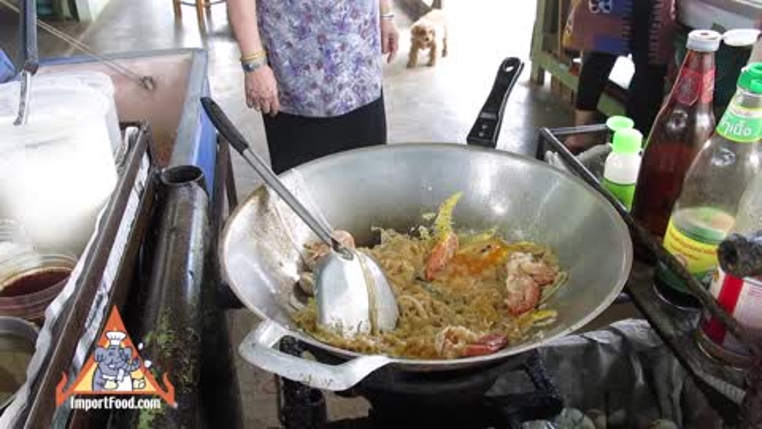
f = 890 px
gripper aperture needed for the glass bottle at [677, 134]? Reply in plain English.
=> I'd say 5.6 cm.
Set the gripper width for the shrimp at [443, 237]: how wide is it? Reply in plain English.
=> About 2.8 cm across.
Checking: how far is the large metal wok from my camera right now? Reply in plain English.
=> Close to 106.8 cm.
Tell me the distance from the camera to the shrimp at [443, 237]. Reply in plain English.
=> Its depth is about 101.7 cm.
